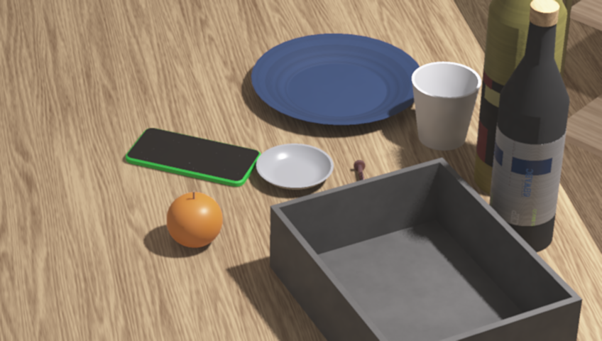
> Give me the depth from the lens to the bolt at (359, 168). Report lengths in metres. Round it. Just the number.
2.1
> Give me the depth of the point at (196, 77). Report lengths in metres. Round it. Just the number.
2.2
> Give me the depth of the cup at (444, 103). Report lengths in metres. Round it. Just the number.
2.1
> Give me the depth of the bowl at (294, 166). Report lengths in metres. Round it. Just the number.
2.1
